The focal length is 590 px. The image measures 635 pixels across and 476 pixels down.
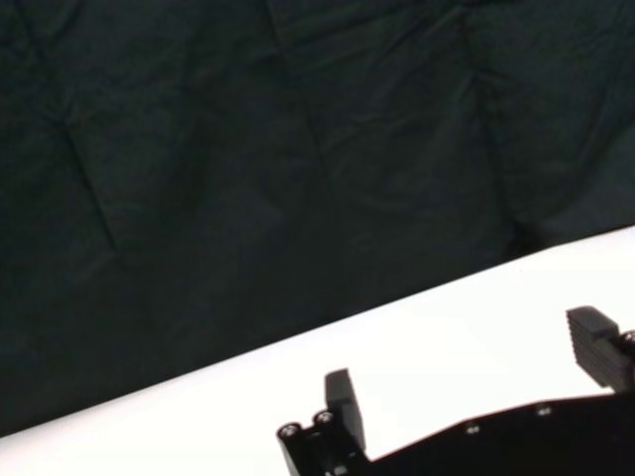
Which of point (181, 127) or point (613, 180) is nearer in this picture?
point (181, 127)

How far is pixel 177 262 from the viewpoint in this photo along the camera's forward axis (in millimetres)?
559

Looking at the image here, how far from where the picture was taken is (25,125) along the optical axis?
509mm

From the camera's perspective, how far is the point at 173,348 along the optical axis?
58.3 centimetres

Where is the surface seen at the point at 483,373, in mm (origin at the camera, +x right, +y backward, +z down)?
(111, -416, 86)

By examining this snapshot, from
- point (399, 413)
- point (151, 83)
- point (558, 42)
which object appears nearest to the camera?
point (399, 413)

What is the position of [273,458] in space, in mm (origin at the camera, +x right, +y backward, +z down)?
(-34, -403, 141)

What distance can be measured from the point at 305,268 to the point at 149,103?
206 millimetres

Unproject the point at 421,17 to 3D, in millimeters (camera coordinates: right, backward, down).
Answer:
(87, -539, -208)

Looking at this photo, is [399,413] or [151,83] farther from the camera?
[151,83]

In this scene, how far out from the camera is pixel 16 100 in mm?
504

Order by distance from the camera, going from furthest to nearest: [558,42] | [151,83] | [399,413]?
[558,42] > [151,83] > [399,413]

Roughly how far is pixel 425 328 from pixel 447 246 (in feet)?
0.378

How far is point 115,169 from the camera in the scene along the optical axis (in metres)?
0.523

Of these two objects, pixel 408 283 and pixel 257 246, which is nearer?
pixel 257 246

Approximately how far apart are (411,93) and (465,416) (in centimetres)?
30.5

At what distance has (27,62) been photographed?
19.57 inches

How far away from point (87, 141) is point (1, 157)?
0.074 metres

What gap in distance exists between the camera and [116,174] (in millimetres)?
524

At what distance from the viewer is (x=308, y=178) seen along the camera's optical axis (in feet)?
1.809

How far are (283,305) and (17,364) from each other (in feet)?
0.823

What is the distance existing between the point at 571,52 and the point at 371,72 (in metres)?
0.186

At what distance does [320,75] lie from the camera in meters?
0.527
